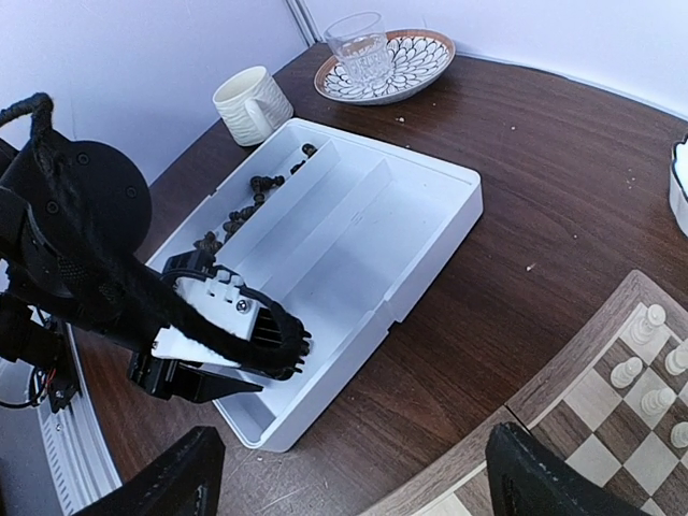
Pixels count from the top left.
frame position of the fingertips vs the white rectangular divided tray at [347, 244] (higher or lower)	Lower.
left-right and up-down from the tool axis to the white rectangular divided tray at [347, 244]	Left 4 millimetres, down 42 millimetres.
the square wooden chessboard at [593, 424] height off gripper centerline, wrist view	Down 77 millimetres.
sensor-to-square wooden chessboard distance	172 millimetres.
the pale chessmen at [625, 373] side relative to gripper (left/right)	Right.
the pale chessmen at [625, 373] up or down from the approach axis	Down.
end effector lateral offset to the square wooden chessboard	Right 148 millimetres.
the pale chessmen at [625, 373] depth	174 millimetres.
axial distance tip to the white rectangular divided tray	256 millimetres.
